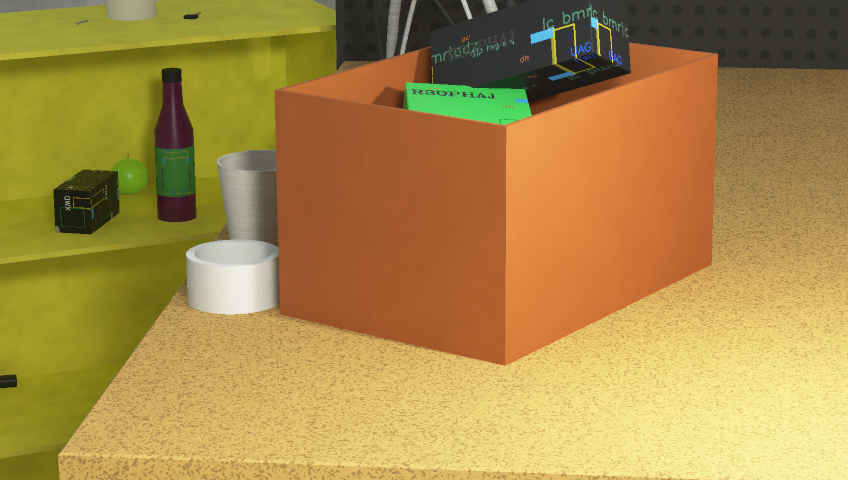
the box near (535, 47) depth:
2.20 metres
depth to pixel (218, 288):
2.18 metres
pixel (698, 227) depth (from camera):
2.30 metres
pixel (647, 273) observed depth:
2.22 metres
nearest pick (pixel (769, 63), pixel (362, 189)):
pixel (362, 189)
